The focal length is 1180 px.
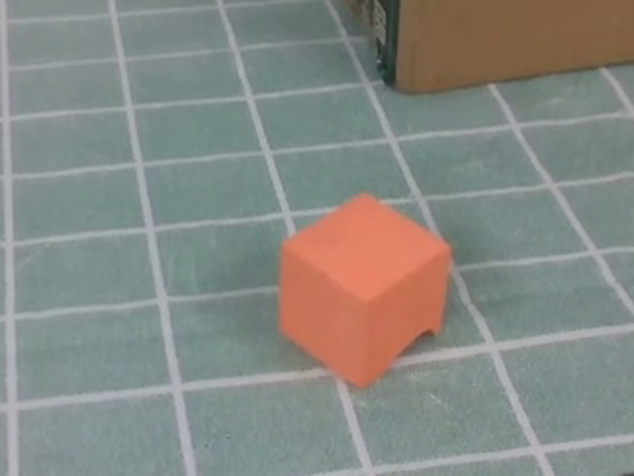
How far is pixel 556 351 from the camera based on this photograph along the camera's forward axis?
36.4 centimetres

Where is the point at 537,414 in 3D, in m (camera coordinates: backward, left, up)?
(-0.343, -0.063, -0.051)

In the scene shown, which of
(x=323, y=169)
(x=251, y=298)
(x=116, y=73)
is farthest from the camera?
(x=116, y=73)

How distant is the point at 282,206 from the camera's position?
421mm

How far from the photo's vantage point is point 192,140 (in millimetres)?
454

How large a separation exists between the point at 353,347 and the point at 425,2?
0.17m

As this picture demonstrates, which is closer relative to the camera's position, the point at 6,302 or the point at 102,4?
the point at 6,302

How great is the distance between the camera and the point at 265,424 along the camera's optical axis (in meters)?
0.34

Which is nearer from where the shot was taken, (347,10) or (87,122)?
(87,122)

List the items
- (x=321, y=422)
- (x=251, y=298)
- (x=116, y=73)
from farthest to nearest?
(x=116, y=73), (x=251, y=298), (x=321, y=422)

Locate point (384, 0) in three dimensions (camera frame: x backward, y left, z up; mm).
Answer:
(-474, -26, 92)

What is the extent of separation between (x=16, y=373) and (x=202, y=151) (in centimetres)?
13.0

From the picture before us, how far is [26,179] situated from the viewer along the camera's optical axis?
17.04 inches

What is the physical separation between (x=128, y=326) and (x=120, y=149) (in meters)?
0.10

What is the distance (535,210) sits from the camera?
0.42m

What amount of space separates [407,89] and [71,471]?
22.8 centimetres

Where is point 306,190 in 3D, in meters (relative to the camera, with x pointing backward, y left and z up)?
(-0.429, 0.004, 0.017)

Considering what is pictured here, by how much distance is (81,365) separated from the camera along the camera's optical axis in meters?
0.35

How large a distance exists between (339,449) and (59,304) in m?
0.11

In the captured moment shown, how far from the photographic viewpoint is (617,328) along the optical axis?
1.225 ft

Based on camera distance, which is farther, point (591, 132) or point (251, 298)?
point (591, 132)

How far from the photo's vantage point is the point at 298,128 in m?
0.46

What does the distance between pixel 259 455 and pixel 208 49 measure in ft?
0.76
